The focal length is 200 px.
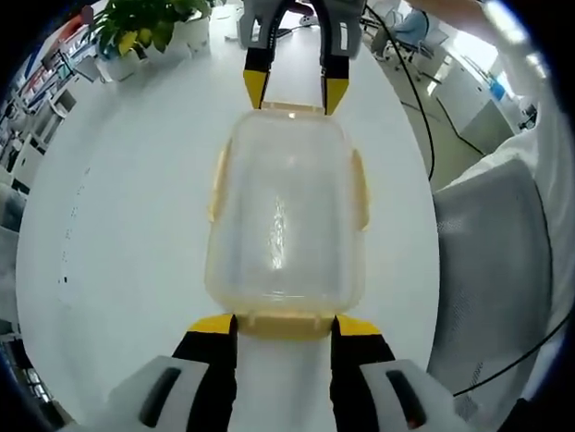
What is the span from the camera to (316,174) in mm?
204

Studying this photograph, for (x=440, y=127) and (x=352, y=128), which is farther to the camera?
(x=440, y=127)

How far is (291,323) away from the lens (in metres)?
0.099

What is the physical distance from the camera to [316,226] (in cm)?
18.6

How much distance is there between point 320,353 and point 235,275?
0.119m

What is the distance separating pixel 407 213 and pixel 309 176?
138 mm

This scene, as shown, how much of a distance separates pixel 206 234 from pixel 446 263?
329 mm

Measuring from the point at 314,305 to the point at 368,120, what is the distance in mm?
277

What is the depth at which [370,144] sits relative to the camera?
25.1 cm

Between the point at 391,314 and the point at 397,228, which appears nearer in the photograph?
the point at 391,314

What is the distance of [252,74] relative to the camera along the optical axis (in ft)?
0.453

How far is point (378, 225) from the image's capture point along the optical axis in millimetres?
211

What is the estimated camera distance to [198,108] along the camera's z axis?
263mm

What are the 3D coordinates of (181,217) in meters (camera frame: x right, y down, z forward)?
(-0.122, 0.001, 0.202)

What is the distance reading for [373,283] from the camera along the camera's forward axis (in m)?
0.189

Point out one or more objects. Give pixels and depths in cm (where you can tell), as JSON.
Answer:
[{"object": "yellow latch", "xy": [287, 322], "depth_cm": 9.9}, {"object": "round white table", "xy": [124, 201], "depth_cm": 20.6}, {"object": "green potted plant", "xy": [146, 24]}]

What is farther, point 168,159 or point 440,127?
point 440,127

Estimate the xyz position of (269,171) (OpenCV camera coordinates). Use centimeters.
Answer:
(-1.9, -4.7, 20.3)
